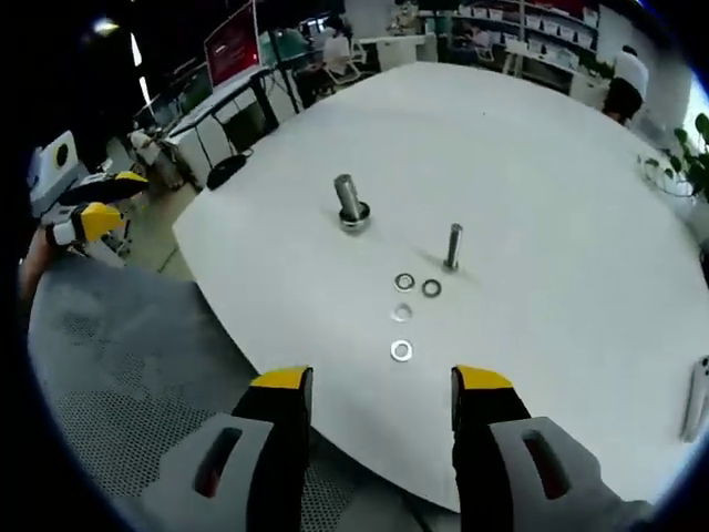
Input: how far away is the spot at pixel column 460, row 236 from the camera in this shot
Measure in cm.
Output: 17.6 centimeters
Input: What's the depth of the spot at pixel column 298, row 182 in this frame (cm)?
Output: 34.1 centimeters
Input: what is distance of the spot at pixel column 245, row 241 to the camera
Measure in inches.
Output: 11.6 inches
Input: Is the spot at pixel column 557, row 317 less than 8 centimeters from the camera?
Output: no
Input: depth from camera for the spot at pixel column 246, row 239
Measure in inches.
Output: 11.7 inches
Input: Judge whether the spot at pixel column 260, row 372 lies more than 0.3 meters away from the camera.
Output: no
